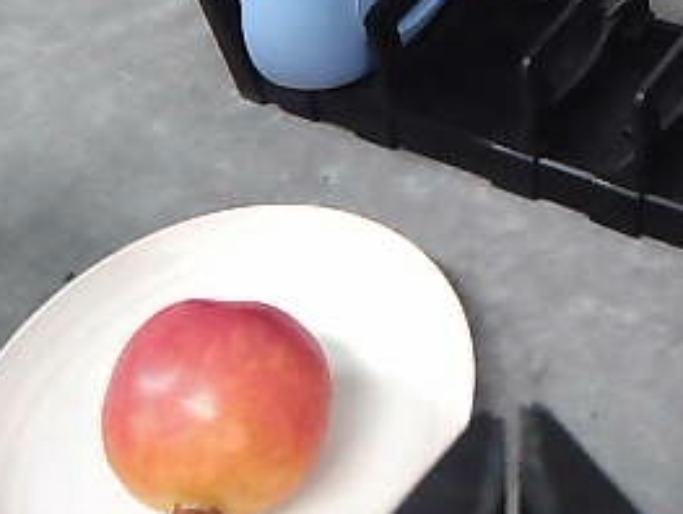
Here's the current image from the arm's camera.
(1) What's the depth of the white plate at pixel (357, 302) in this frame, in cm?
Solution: The depth is 49.3 centimetres.
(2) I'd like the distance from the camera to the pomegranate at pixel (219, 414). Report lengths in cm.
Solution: The depth is 40.1 centimetres.
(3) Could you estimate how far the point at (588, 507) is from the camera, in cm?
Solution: 10.0 centimetres from the camera.
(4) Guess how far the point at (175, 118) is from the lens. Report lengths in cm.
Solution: 61.7 centimetres from the camera.
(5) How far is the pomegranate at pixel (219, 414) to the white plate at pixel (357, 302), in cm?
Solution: Estimated: 10.7 centimetres.
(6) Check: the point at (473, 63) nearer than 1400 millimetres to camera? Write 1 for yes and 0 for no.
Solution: 1
